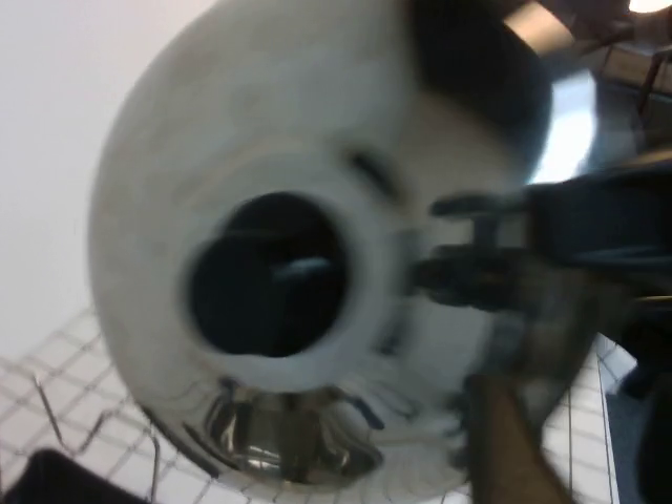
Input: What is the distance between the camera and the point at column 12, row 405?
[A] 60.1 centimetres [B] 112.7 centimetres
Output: [A]
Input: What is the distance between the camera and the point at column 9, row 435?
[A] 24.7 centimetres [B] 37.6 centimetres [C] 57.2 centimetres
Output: [C]
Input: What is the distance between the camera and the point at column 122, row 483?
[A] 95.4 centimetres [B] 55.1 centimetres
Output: [B]
